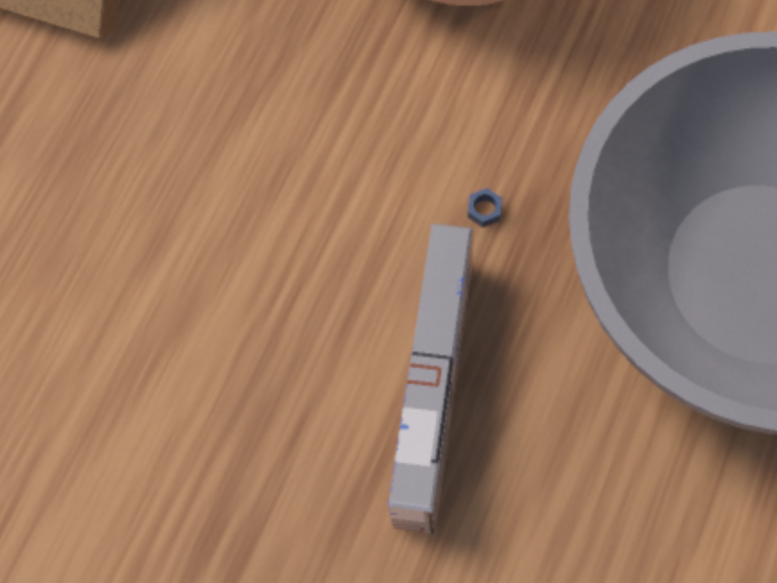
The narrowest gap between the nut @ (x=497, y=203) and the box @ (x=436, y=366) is 1.2 cm.
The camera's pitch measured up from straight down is 21°.
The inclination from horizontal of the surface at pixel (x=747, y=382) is 43°.
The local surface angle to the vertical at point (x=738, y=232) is 90°.
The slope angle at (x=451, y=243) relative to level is 0°.
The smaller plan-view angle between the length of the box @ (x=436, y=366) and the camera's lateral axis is 81°.
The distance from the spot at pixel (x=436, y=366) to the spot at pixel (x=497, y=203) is 6.4 cm.
